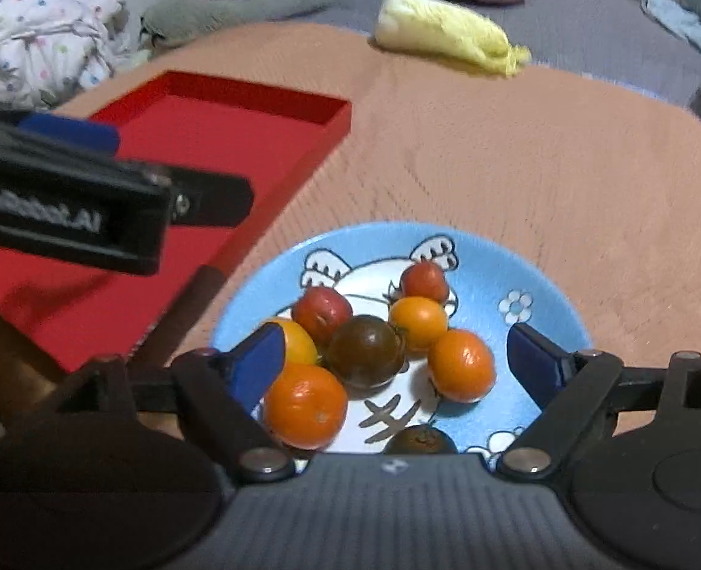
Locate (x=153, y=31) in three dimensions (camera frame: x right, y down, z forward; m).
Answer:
(-0.501, -0.593, 0.895)

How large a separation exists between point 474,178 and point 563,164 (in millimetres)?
95

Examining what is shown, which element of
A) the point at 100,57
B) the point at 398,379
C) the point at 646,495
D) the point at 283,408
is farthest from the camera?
the point at 100,57

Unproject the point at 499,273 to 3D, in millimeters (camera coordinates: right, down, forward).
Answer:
(93, -6, 271)

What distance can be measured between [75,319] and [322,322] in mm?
170

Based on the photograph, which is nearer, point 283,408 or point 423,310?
point 283,408

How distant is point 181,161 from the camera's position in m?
0.374

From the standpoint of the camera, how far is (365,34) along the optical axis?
0.584m

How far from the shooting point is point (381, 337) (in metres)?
0.223

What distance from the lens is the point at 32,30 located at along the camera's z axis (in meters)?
0.621

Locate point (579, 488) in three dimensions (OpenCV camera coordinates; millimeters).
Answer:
(29, 28, 50)

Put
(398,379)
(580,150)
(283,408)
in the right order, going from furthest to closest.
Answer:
1. (580,150)
2. (398,379)
3. (283,408)

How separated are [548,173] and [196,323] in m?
0.307

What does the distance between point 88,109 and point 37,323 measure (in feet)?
1.067

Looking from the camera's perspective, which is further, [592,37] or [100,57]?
[100,57]

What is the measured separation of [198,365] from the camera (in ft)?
0.301

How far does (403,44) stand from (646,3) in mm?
1016

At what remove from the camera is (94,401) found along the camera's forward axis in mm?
80

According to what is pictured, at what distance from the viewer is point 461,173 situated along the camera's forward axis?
359 millimetres

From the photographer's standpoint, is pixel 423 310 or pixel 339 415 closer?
pixel 339 415

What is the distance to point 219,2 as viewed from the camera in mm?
945

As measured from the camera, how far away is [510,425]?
0.718 feet
